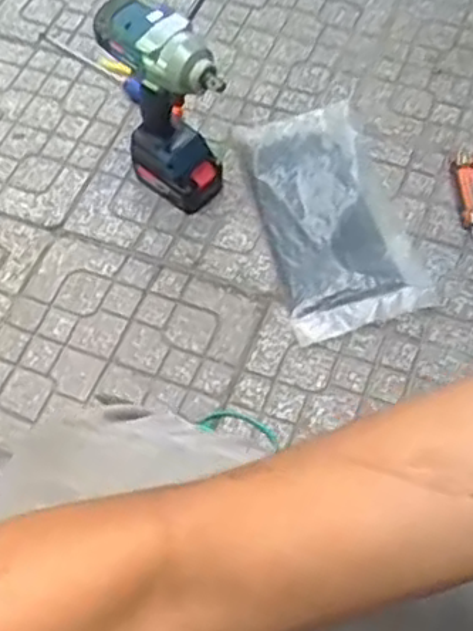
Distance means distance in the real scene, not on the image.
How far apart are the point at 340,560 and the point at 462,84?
3.298ft

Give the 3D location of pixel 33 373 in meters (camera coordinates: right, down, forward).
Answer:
(-0.240, 0.068, 0.998)

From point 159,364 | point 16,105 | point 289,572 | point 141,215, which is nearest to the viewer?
point 289,572

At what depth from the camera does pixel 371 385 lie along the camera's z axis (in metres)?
0.964

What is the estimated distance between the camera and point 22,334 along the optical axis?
3.355ft

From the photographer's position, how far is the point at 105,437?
1.419ft

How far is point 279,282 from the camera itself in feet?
3.347

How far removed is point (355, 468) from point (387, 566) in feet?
0.106

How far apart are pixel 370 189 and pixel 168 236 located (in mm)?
265

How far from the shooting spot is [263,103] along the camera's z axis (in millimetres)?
1185

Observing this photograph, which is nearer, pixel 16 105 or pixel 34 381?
pixel 34 381

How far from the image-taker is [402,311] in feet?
3.236

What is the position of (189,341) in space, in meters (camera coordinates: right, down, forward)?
(-0.056, 0.031, 1.004)

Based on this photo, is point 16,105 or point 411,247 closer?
point 411,247

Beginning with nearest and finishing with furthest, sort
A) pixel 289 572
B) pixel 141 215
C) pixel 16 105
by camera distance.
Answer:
1. pixel 289 572
2. pixel 141 215
3. pixel 16 105

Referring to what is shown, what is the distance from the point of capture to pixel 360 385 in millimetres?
965

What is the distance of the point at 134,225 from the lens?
1.092 meters

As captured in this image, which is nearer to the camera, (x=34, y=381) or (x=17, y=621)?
(x=17, y=621)

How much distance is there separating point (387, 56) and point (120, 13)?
0.440 m

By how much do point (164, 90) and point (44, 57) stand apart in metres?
0.421

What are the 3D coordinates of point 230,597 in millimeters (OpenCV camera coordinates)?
(-2, 97, 290)

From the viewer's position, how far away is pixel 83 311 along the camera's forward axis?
40.64 inches

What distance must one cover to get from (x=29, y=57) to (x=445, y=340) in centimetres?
75.8
